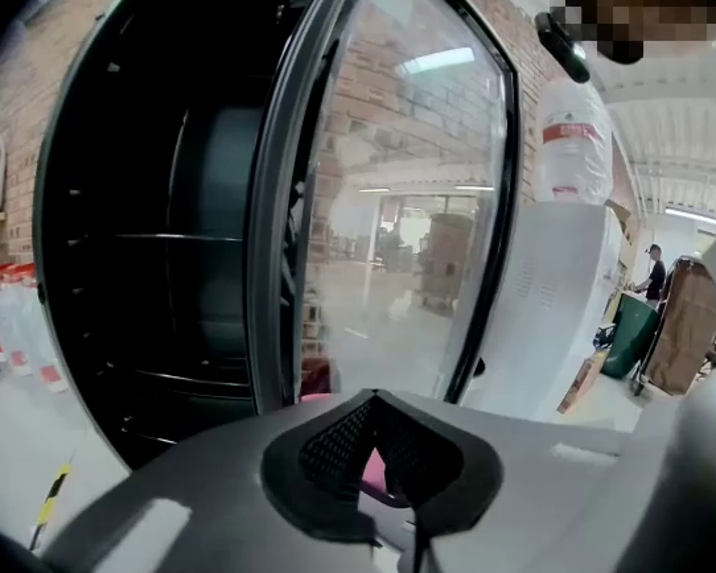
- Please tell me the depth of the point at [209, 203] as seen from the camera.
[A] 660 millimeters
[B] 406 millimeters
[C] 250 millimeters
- [B]
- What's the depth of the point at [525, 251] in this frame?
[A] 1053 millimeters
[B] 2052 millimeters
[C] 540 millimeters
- [C]
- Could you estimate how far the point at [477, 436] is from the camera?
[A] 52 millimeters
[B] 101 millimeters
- [A]
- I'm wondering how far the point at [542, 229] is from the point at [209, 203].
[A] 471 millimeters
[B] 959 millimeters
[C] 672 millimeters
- [B]
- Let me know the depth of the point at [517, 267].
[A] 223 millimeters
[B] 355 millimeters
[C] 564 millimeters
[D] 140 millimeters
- [C]
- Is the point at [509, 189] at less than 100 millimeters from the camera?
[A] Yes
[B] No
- [B]
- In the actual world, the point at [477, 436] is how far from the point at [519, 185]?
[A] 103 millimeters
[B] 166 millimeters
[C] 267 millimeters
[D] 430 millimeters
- [D]
